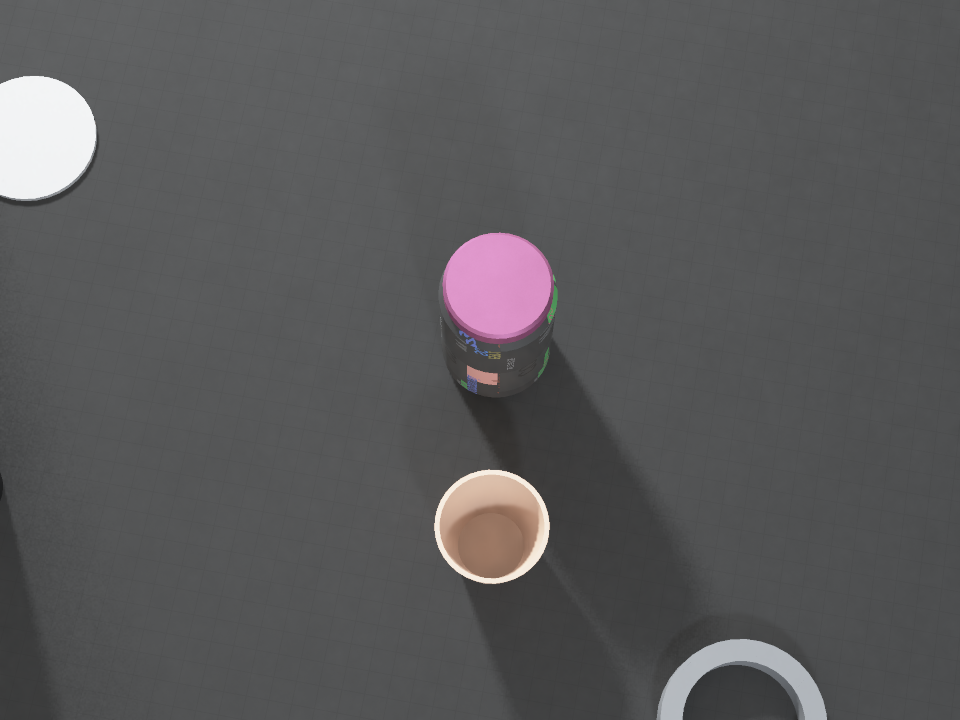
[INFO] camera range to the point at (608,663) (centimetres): 110
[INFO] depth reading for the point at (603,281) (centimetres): 117
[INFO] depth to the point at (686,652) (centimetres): 110
